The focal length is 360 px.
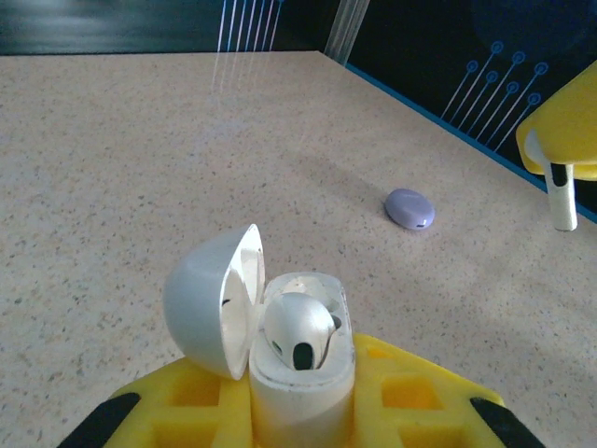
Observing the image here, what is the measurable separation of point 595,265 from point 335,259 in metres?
0.334

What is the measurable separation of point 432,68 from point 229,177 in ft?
1.599

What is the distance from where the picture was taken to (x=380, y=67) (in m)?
0.704

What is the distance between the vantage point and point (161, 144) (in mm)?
341

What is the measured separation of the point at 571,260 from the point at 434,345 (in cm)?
25.9

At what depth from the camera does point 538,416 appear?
0.242 m

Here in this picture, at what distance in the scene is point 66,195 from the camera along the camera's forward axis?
0.263 metres

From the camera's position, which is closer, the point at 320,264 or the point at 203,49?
the point at 320,264

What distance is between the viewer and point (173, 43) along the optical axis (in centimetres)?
50.0

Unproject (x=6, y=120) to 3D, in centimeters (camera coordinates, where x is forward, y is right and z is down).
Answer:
(30.3, -24.6, -8.6)

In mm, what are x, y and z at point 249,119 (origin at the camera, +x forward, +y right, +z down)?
(427, -58, -122)

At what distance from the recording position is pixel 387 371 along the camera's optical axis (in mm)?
69

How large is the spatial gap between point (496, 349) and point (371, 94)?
1.527 feet

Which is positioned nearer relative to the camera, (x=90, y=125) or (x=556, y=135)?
(x=556, y=135)

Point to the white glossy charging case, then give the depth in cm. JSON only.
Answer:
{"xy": [298, 393], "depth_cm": 6.0}

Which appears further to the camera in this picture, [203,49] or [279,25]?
[279,25]

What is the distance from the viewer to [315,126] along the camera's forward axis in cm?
46.4

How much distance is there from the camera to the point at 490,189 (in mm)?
482
